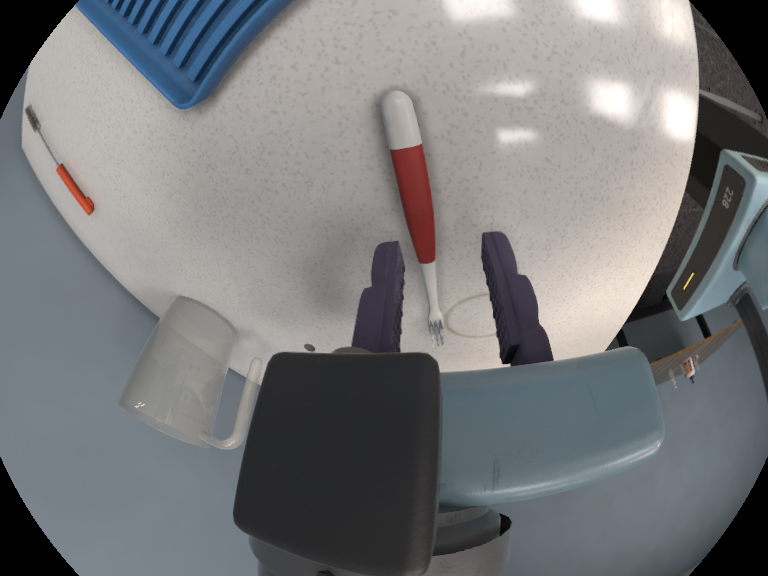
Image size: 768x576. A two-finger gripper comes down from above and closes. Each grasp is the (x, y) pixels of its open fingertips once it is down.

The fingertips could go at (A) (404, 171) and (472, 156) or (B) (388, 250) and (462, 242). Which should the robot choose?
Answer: B

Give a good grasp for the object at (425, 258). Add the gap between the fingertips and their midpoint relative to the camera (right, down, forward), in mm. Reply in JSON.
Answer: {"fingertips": [[395, 251], [454, 246]], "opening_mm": 35, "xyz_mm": [24, -23, 145]}

